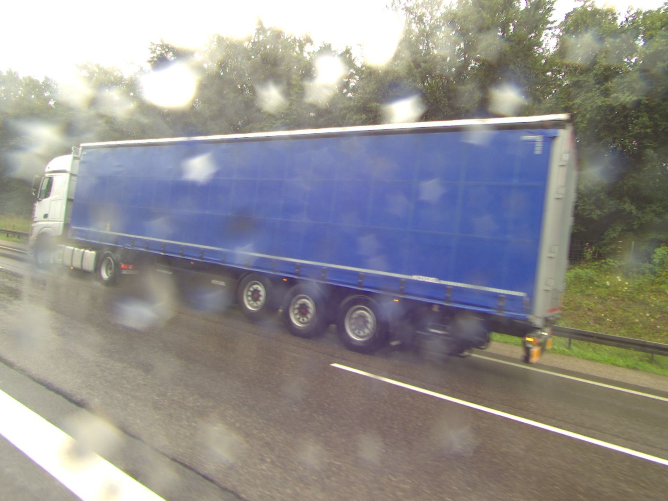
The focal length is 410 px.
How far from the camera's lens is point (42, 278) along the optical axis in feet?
38.2

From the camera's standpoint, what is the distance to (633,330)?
40.4 ft

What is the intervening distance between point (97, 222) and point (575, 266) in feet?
39.9

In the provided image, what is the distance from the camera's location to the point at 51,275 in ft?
41.2

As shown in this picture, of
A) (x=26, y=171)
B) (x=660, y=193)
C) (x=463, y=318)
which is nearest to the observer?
(x=463, y=318)

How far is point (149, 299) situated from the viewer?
10.4 metres

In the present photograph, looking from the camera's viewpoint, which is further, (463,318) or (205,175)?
(205,175)

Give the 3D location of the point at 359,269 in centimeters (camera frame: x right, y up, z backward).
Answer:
(46, -34, -727)

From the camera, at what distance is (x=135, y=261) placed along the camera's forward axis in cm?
1090

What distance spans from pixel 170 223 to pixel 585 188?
29.1 feet

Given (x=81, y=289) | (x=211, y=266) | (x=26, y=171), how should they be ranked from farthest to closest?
(x=26, y=171)
(x=81, y=289)
(x=211, y=266)

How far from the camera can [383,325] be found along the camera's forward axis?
23.1 ft

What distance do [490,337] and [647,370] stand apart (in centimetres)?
685

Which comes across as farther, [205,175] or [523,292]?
[205,175]

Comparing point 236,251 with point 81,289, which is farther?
point 81,289

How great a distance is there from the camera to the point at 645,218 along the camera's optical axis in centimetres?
1634

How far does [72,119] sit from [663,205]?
154 ft

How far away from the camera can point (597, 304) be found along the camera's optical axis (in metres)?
13.4

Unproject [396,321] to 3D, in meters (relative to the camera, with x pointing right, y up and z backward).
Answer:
(1.07, -1.17, -6.93)

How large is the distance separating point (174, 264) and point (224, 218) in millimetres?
1725

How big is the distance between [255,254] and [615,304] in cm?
1190

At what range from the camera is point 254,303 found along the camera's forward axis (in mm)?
8885

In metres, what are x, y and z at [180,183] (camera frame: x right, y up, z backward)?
(-3.71, 1.57, -10.25)
